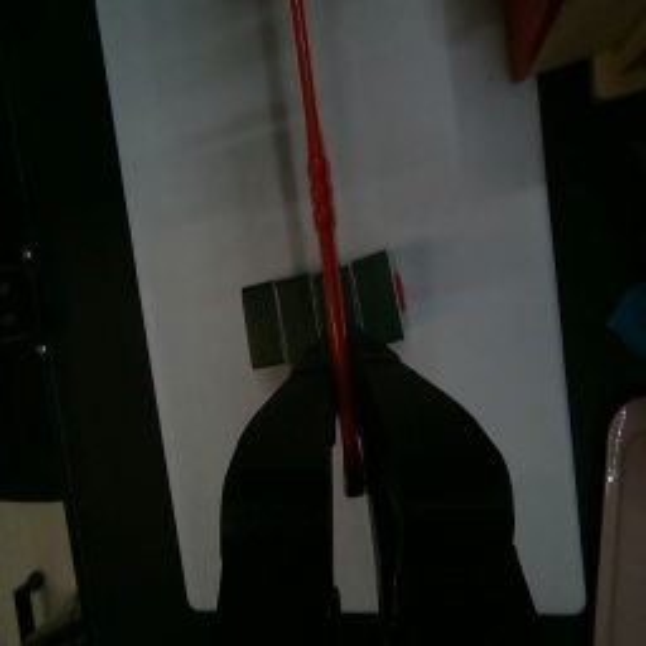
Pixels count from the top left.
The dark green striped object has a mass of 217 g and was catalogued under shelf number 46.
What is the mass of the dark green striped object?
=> 217 g
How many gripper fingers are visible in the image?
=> Two
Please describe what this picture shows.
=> A black two-fingered gripper holds a slender red rod above a white board, on which a dark green object with pale stripes rests, with parts of other items visible around the edges.
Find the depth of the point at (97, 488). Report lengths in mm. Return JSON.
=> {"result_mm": 321}
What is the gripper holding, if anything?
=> A thin red stick-like object
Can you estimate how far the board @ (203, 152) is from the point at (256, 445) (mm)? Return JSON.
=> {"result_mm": 217}
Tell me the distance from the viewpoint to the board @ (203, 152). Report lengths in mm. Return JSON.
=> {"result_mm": 263}
